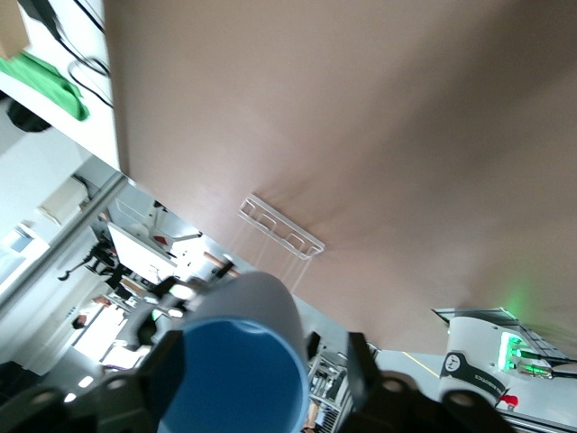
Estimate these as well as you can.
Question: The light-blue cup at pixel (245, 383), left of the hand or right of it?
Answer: Left

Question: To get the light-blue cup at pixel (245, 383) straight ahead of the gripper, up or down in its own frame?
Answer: Down

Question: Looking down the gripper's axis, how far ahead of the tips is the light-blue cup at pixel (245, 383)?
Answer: About 53 millimeters

